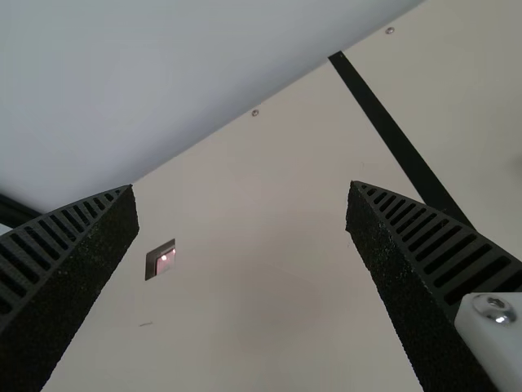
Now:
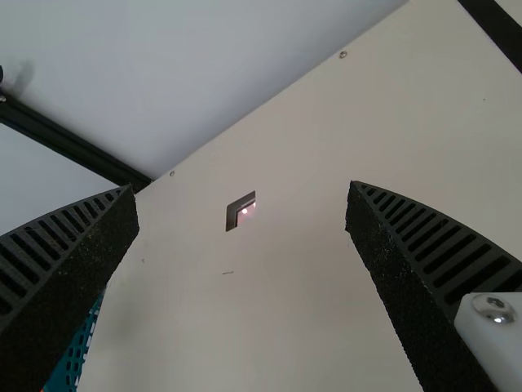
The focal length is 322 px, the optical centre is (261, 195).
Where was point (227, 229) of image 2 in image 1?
[147, 278]
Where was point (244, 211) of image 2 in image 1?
[163, 258]
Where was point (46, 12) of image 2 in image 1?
out of view
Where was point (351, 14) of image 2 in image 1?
[261, 77]
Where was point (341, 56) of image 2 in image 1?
[253, 114]
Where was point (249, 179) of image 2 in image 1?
[169, 226]
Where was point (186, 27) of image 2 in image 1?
[104, 78]
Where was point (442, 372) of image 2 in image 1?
on the gripper
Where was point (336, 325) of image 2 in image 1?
[252, 366]
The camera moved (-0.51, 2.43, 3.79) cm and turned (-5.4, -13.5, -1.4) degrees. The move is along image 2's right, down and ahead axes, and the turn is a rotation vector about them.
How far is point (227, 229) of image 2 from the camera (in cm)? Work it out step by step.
Match in image 1: (147, 278)
Lens distortion: small
Corrected for the turn = (147, 278) rotated by (5.4, 13.5, 1.4) degrees = (227, 241)
Disparity in y = 241 - 229 = 12 px
Pixels from centre = 241 - 195 = 46 px
Depth = (focal length * move down - pixels from centre * move ahead) / disparity = (322 * 2.43 - 46 * 3.79) / 12 = (782.46 - 174.34) / 12 = 608.12 / 12 = 50.7 cm
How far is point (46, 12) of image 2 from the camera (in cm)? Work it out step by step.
Match in image 1: out of view, so can't triangulate
Estimated depth ≈ 51.5 cm
